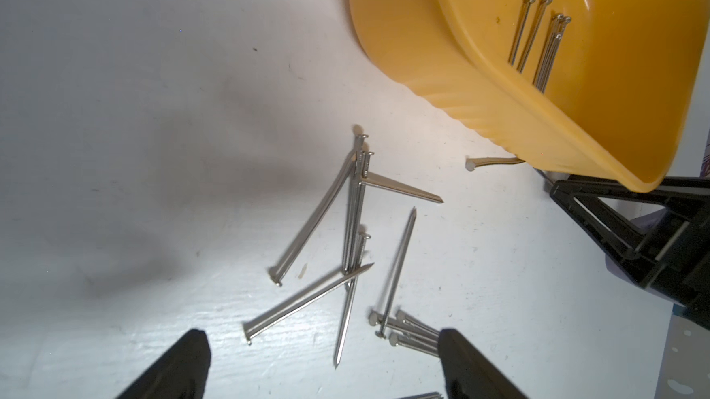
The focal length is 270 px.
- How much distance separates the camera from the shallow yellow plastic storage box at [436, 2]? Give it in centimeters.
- Somewhere near 8.5 cm.
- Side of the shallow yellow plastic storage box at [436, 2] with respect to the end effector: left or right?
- Looks like right.
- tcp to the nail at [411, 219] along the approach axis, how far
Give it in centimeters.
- 8.0 cm forward.
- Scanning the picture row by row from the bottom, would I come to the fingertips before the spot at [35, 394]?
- No.
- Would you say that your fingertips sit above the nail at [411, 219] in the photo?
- No.
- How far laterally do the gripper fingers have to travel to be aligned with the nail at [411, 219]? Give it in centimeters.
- Something like 5.3 cm to the right.
